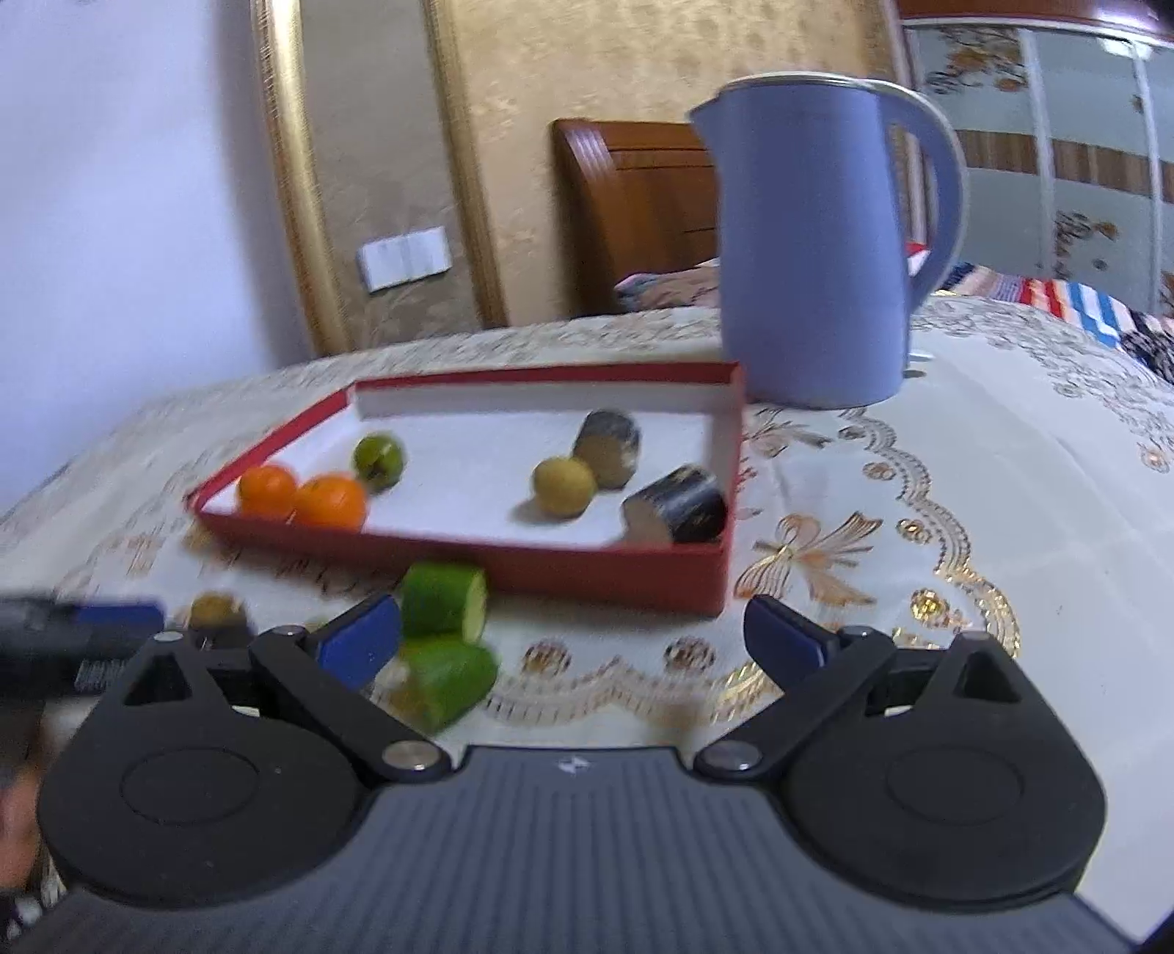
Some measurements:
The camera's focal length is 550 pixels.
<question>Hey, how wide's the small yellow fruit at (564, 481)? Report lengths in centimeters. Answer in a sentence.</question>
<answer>The physical width of the small yellow fruit at (564, 481) comes out to 3.1 centimeters.</answer>
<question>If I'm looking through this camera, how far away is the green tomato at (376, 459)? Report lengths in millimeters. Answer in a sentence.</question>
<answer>The camera sees the green tomato at (376, 459) at a depth of 318 millimeters.</answer>
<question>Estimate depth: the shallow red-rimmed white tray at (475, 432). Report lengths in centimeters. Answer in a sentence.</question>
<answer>The estimated depth of the shallow red-rimmed white tray at (475, 432) from the camera is 38.5 centimeters.</answer>
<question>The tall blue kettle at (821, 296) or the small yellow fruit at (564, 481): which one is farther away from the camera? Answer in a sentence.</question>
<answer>Of the tall blue kettle at (821, 296) and the small yellow fruit at (564, 481), the more distant from the viewpoint is the tall blue kettle.</answer>
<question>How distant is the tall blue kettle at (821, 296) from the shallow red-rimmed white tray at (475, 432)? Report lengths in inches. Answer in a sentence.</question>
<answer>The tall blue kettle at (821, 296) lies at a distance from the shallow red-rimmed white tray at (475, 432) of about 10.1 inches.</answer>
